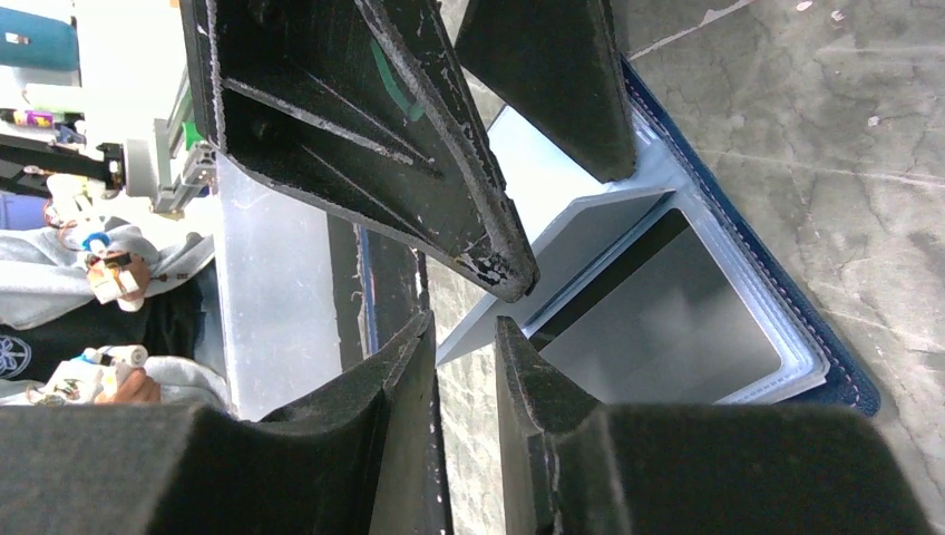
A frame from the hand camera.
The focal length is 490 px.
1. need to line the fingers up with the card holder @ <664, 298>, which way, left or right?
right
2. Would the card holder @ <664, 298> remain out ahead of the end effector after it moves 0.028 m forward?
no
